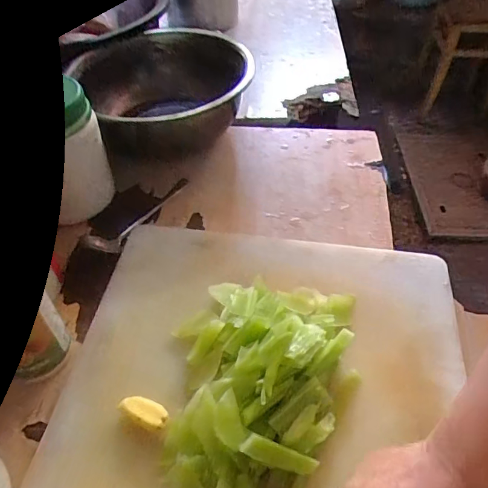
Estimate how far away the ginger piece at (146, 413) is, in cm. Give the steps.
Edges: (121, 400), (165, 423)
Actual size: about 4.3 cm
Size in the image = sqrt((165 - 121)^2 + (423 - 400)^2) = 50 px
Focal length: about 460 px
Depth = focal length * actual size / size in the image = 460 * 4.3 / 50 = 39.6 cm
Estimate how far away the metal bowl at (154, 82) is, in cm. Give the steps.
Edges: (65, 72), (255, 72)
Actual size: about 28.0 cm
Size in the image = 255 - 65 = 190 px
Depth = focal length * actual size / size in the image = 460 * 28.0 / 190 = 67.8 cm
